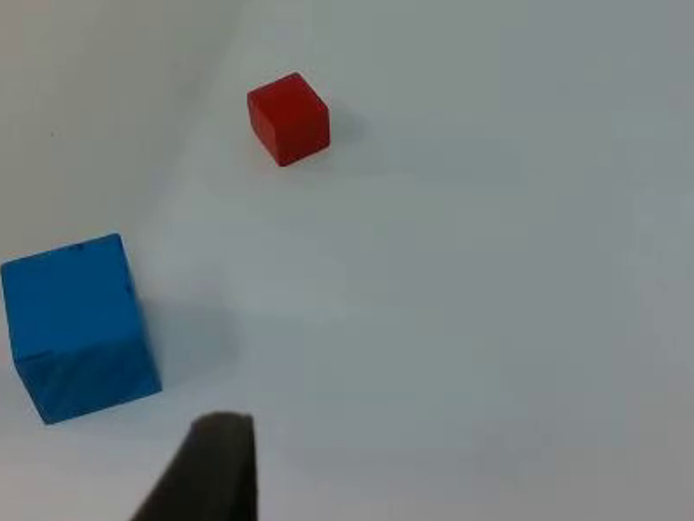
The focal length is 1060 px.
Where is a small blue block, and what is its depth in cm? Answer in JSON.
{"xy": [83, 358], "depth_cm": 40.4}
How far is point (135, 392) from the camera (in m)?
0.434
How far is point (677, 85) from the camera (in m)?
0.538
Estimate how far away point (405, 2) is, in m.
0.590
